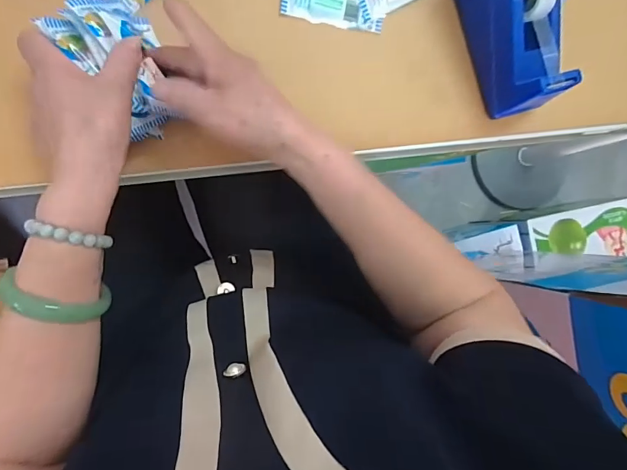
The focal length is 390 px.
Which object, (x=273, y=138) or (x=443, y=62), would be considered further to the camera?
(x=443, y=62)

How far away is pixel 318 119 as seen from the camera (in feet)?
1.739

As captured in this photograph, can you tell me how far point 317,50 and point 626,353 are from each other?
1.596 ft

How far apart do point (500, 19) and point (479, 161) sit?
0.792 m

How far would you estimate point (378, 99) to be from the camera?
0.488 metres

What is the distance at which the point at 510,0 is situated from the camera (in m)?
0.357

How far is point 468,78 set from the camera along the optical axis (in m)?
0.423

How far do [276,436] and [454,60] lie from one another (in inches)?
15.72

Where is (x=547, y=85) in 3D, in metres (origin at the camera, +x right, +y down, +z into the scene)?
(0.209, -0.136, 0.362)

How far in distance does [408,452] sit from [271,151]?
0.205 meters

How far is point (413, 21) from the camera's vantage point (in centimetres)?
43.7

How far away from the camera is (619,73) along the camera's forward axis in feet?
1.745

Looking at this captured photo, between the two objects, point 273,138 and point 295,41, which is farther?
point 295,41

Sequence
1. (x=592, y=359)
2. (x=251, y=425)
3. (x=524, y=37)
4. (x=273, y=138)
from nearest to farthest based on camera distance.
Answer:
(x=251, y=425)
(x=273, y=138)
(x=524, y=37)
(x=592, y=359)

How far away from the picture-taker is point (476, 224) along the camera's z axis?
102.7cm

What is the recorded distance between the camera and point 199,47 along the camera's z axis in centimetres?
27.5

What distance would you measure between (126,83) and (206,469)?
270 millimetres

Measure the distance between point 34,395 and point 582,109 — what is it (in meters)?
0.719

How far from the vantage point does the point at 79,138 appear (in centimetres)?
25.9

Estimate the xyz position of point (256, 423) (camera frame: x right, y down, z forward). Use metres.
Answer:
(-0.036, 0.115, 0.246)

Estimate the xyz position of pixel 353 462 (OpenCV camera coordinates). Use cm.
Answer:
(2.1, 12.3, 22.3)

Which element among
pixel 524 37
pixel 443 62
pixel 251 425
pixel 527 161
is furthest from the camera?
pixel 527 161

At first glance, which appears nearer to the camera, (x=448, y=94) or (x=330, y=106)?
(x=448, y=94)
